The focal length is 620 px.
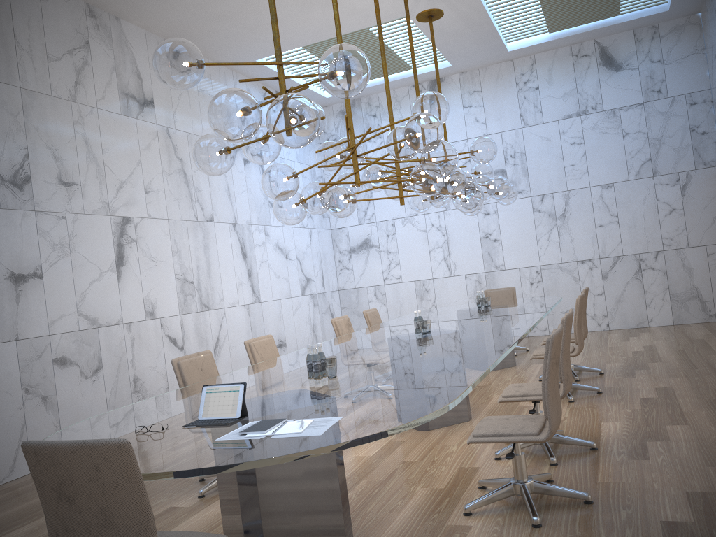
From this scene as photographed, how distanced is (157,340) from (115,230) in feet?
4.70

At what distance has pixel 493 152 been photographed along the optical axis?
6.35 meters

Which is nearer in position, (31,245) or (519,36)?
(31,245)

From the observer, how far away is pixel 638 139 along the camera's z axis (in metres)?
10.4

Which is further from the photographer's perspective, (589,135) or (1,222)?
(589,135)

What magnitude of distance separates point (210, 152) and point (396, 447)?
2.78 m

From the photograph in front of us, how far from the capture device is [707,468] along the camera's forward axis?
149 inches

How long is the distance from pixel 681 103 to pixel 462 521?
9185 millimetres

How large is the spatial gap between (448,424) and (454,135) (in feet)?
23.8

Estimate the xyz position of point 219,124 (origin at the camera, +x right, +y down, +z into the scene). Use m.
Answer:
(-0.71, -0.74, 3.17)

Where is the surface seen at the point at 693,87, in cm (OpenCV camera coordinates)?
(546, -296, 1010)

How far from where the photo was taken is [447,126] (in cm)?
1167

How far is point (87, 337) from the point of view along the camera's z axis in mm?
6605

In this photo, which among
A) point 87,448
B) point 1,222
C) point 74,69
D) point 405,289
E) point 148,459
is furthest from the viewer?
point 405,289

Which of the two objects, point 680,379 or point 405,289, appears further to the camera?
point 405,289

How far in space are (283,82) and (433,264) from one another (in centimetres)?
833

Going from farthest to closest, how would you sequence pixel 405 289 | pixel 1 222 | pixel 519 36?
pixel 405 289 → pixel 519 36 → pixel 1 222

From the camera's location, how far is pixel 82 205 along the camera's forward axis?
6770 mm

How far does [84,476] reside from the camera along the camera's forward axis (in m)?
2.09

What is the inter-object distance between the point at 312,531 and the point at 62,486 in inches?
51.1

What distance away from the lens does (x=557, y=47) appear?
35.5 feet

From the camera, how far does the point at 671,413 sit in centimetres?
507

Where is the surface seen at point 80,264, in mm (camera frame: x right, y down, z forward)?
(-2969, -41, 6639)
